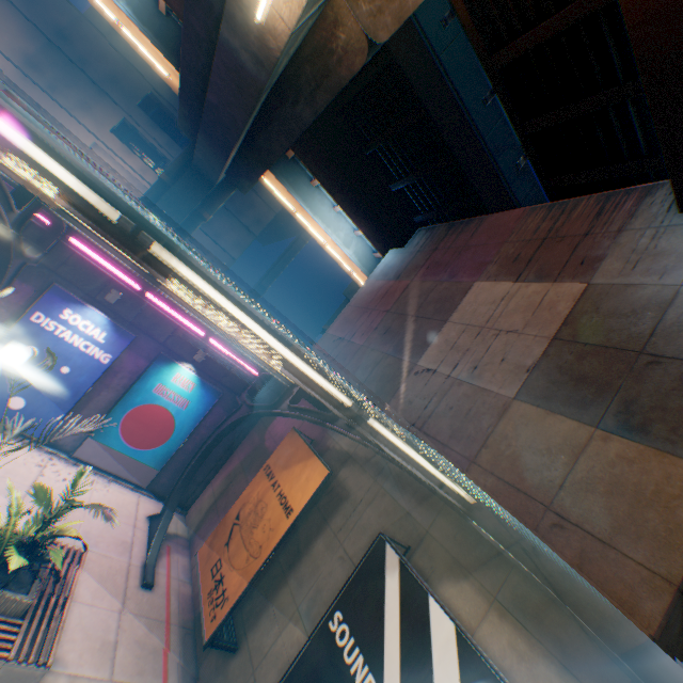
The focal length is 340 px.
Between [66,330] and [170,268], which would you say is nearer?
[170,268]

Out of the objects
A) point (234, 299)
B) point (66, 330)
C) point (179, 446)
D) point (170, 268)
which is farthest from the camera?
point (179, 446)

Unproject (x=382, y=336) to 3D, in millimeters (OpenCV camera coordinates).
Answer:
(1378, -161, 11453)

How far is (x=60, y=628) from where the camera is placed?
20.3ft

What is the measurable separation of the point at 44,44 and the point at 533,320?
36387 millimetres

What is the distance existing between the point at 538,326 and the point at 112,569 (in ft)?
39.4

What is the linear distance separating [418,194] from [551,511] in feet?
39.7

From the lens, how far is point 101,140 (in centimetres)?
2631

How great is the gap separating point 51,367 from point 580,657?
9.63m

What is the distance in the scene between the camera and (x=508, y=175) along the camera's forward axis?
12.1m

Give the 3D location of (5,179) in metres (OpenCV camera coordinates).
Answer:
(-9.18, -4.42, 9.34)

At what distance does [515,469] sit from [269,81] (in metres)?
10.9

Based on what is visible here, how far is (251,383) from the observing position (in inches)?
502

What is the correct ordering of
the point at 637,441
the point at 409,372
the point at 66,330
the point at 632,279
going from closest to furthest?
the point at 637,441 → the point at 632,279 → the point at 409,372 → the point at 66,330

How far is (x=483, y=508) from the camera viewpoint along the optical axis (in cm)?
434

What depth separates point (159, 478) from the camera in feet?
41.3

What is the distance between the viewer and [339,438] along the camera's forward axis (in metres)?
9.67

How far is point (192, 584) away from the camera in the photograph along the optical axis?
10.1 metres

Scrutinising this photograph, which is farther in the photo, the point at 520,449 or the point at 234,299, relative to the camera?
the point at 520,449

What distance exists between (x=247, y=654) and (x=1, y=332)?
10.9m

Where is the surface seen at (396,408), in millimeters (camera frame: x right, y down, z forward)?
(1423, 1727, 8844)

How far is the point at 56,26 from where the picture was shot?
24.2 metres

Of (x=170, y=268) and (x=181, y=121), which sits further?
(x=181, y=121)
